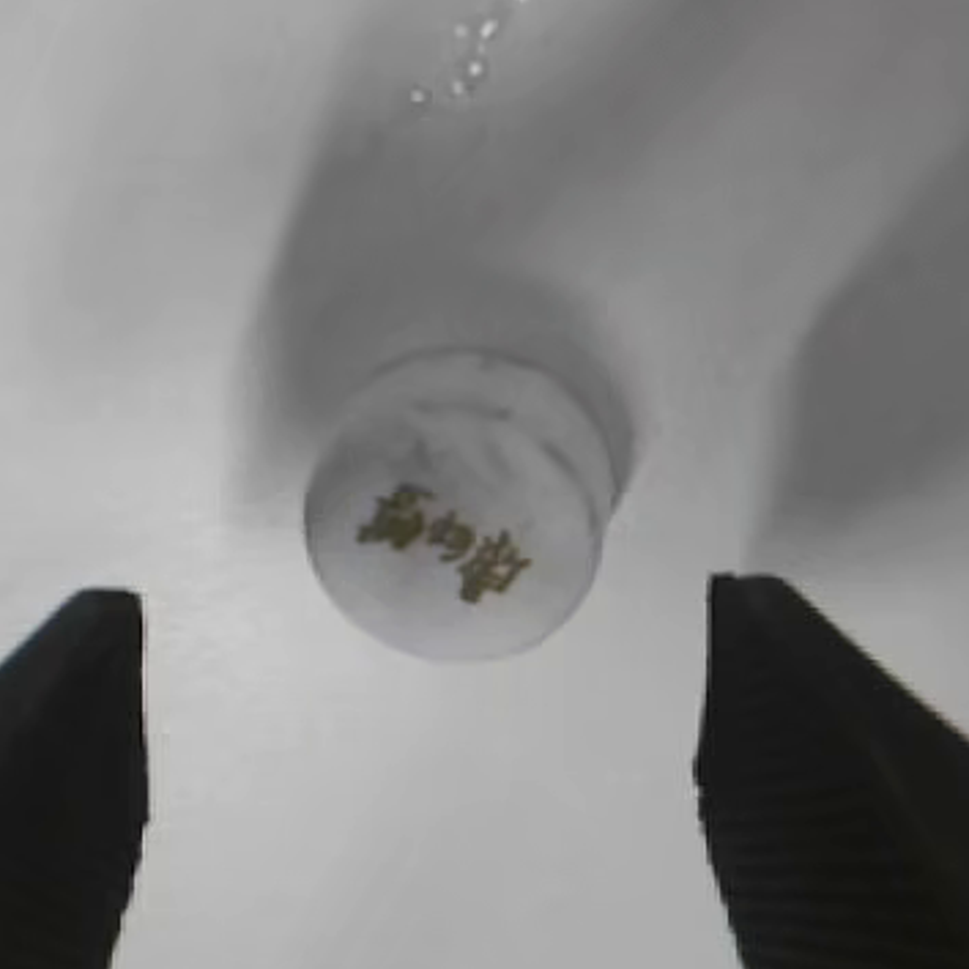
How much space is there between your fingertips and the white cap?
17mm

